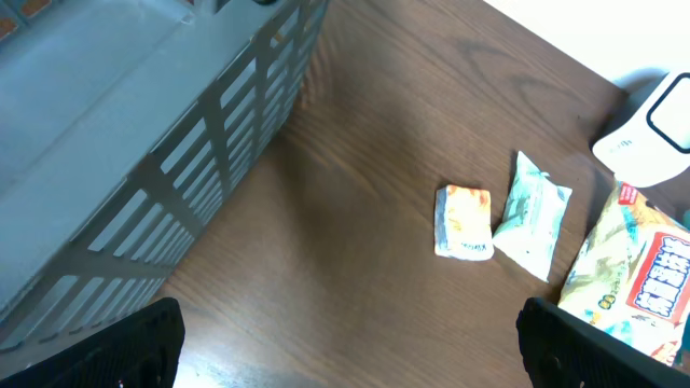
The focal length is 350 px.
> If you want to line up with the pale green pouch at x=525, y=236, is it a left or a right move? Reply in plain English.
Measured against the claw, the pale green pouch at x=525, y=236 lies right.
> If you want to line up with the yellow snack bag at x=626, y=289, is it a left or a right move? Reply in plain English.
Measured against the claw, the yellow snack bag at x=626, y=289 lies right.
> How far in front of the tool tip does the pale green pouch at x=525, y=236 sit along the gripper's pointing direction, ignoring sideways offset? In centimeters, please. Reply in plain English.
Measured along the approach axis, the fingertips are short of the pale green pouch at x=525, y=236 by 23.6 cm.
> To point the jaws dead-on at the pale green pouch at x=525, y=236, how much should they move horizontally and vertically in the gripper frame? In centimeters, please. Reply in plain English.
The in-plane displacement from the gripper axis to the pale green pouch at x=525, y=236 amounts to 18.6 cm to the right and 12.7 cm down.
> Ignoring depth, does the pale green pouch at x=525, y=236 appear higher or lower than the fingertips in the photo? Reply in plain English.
The pale green pouch at x=525, y=236 is higher in the photo.
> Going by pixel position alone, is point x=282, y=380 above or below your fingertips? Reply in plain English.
In the camera image, point x=282, y=380 is below the fingertips.
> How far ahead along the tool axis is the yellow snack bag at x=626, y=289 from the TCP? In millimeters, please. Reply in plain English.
Measured along the approach axis, the fingertips are short of the yellow snack bag at x=626, y=289 by 201 mm.
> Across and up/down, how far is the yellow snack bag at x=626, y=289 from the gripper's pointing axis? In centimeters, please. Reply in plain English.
The alignment correction needed for the yellow snack bag at x=626, y=289 in the gripper frame is 28.2 cm to the right and 16.7 cm down.
